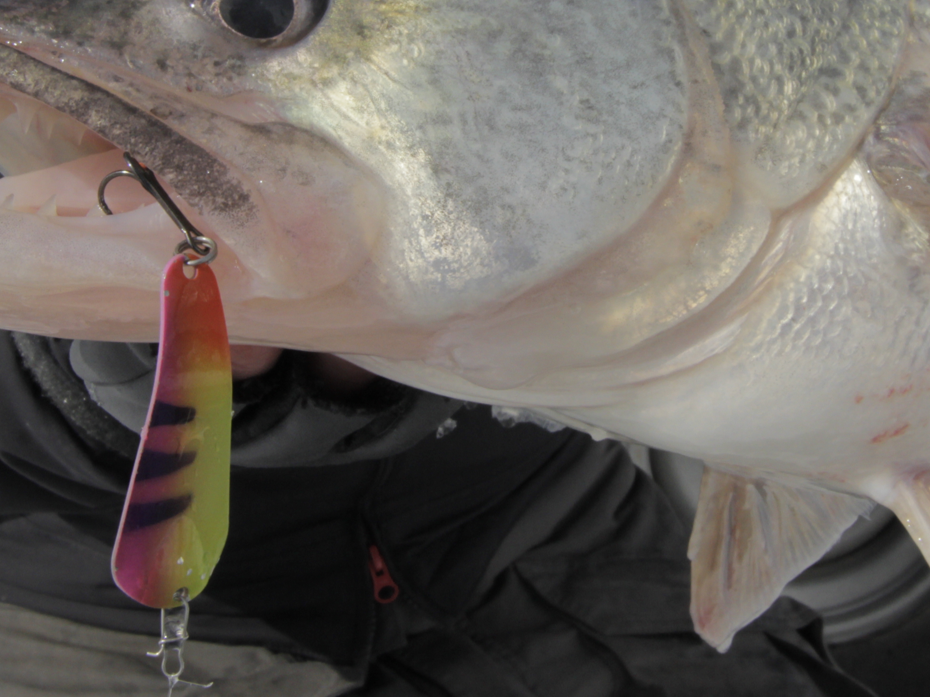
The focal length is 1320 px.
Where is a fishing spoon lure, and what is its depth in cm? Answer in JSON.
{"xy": [180, 429], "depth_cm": 26.8}
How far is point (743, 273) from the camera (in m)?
0.331
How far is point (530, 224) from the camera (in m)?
0.304
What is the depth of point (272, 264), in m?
0.286
